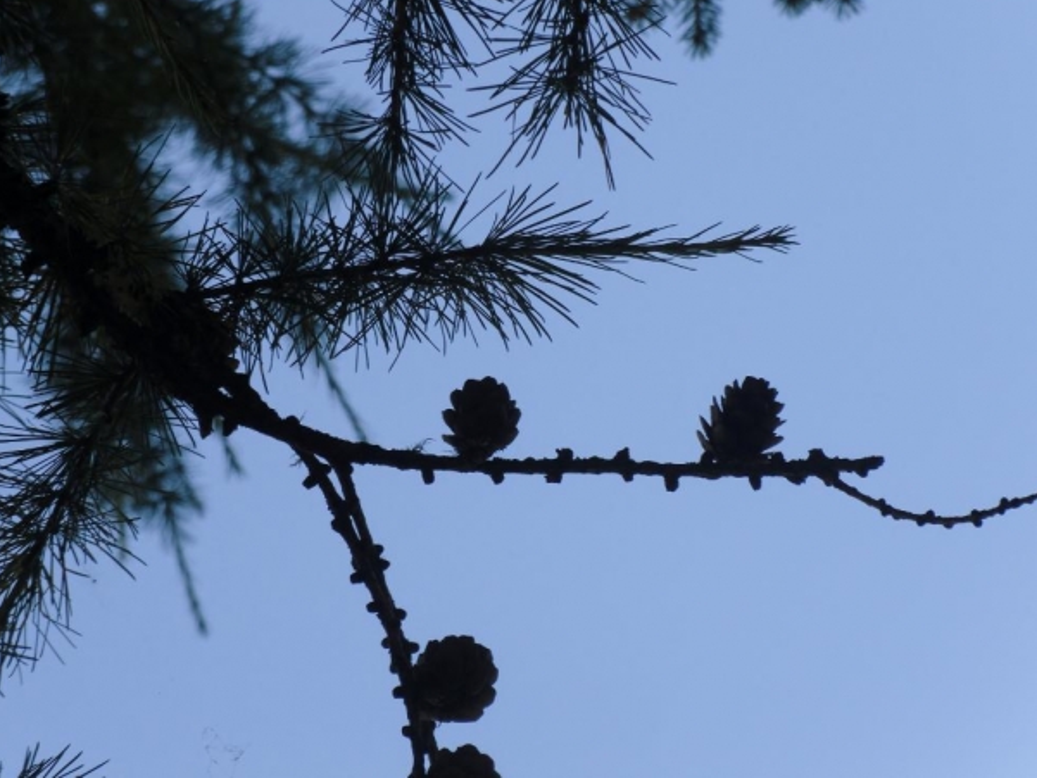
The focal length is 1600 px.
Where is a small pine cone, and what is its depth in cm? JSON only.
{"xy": [454, 680], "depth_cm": 49.6}
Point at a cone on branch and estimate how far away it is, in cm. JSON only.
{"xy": [480, 418], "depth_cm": 49.3}
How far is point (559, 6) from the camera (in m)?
0.62
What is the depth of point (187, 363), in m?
0.50
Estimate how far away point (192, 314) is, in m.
0.52
